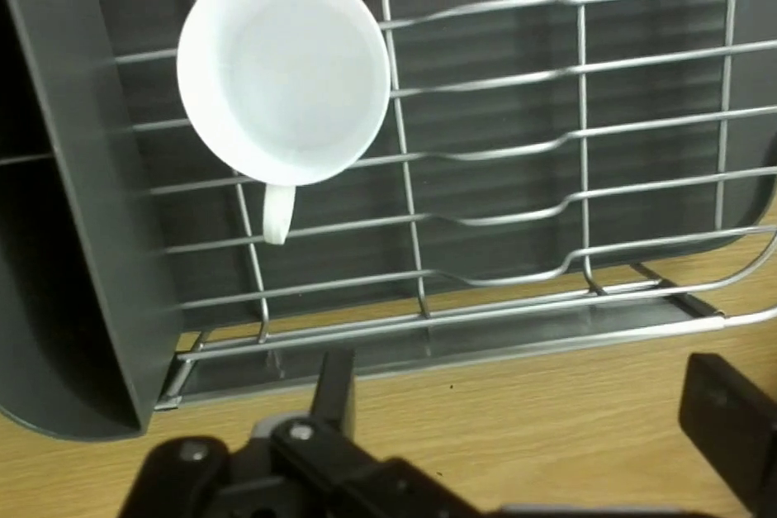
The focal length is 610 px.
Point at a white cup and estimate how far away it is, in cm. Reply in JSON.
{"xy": [282, 59], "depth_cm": 20.8}
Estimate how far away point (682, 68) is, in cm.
30.8
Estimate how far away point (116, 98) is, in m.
0.270
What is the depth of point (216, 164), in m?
0.307
